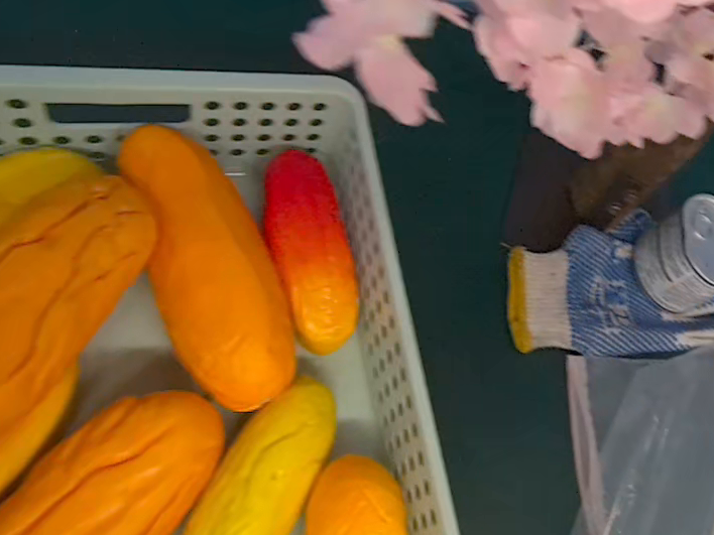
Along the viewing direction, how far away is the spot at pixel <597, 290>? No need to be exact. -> 0.48 m
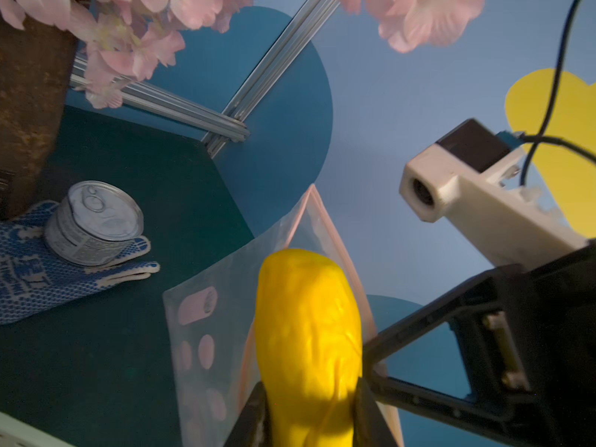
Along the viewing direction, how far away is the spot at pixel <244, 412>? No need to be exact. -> 0.07 m
